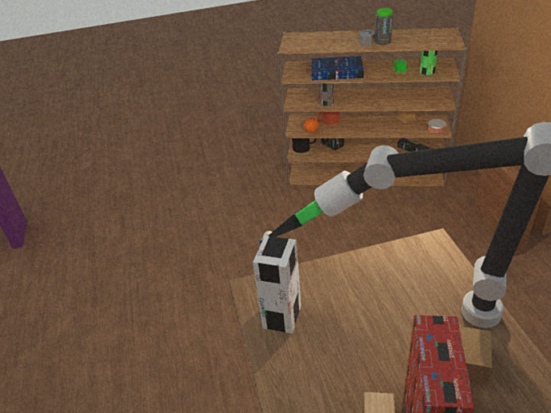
Depth-wise, how much farther is the spot at (241, 353) than the box located at (277, 283) in inches? Just the number. Answer: 36.3
Quick one: depth of the spot at (479, 4) in inches? Just the number. Answer: 92.8
Along the viewing direction, how far away is the spot at (469, 308) in inches? Just the number. Answer: 42.6
What's the spatial distance between the box located at (277, 283) and the spot at (469, 308) in inches? Just the number. Answer: 15.8
What is the direct line distance between the spot at (512, 276) and the spot at (489, 377) in inches? Just the number. Answer: 49.3
